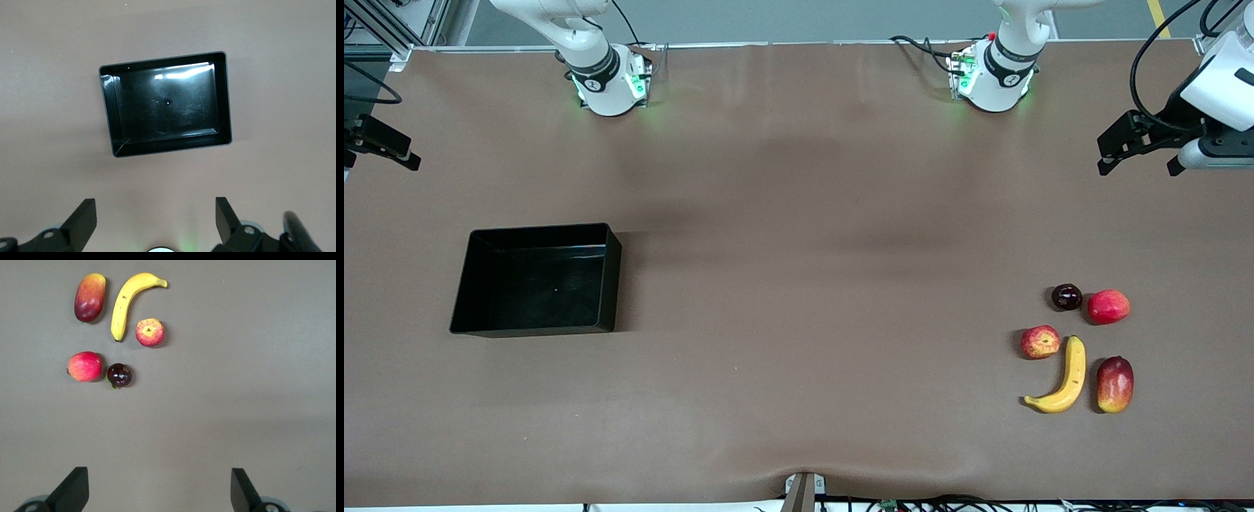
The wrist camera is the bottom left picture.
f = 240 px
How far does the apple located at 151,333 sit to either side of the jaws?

45 millimeters to the left

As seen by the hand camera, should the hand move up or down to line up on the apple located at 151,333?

Up

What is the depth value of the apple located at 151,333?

566 millimeters

